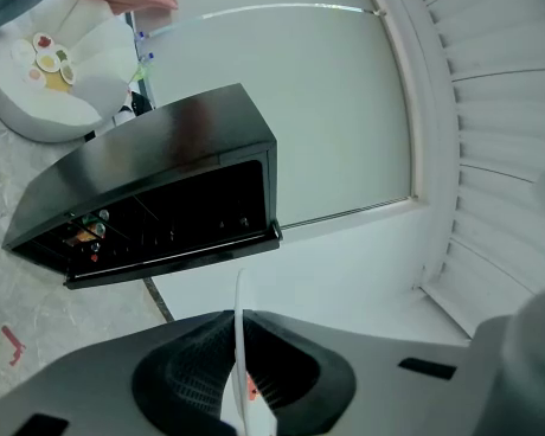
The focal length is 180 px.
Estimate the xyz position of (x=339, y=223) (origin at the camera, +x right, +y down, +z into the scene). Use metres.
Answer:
(0.527, 0.039, 1.402)

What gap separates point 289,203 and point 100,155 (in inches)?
47.06

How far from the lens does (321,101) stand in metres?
1.176

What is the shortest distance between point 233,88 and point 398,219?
5.064 feet

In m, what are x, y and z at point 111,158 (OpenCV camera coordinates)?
(-0.383, -0.155, 0.318)

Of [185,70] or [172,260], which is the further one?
[185,70]

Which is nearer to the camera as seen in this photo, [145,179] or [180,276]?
[145,179]

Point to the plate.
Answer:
(242,333)

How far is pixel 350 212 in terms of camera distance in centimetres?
151.0

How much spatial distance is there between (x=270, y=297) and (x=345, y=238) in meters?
0.737

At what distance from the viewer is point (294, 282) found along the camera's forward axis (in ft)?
4.455

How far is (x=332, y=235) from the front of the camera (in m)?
1.293

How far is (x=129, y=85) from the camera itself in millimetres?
824

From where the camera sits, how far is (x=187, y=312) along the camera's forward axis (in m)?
1.267

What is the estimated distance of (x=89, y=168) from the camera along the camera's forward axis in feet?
1.008

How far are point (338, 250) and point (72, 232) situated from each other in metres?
1.583

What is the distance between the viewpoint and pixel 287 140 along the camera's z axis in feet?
3.988

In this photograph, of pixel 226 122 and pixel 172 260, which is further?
pixel 172 260
